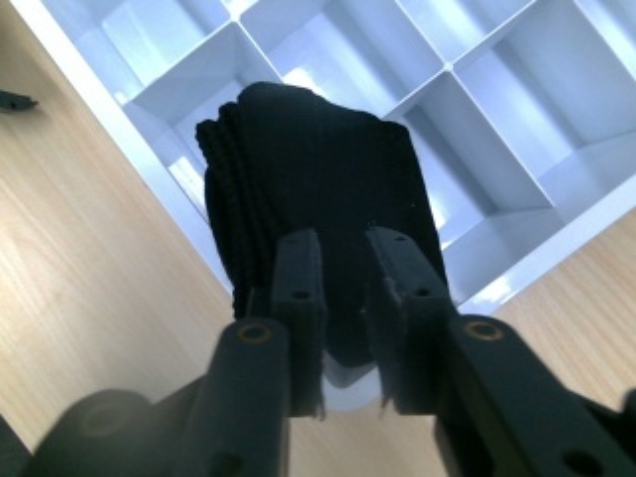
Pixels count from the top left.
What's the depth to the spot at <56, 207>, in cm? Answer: 23.8 centimetres
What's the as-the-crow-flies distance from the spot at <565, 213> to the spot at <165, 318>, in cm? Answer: 20.3 centimetres
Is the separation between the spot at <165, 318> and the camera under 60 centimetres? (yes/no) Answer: yes
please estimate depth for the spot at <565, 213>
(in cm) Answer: 17.1 centimetres
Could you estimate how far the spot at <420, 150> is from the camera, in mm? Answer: 236 millimetres
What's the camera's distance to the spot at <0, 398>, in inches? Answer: 9.5 inches
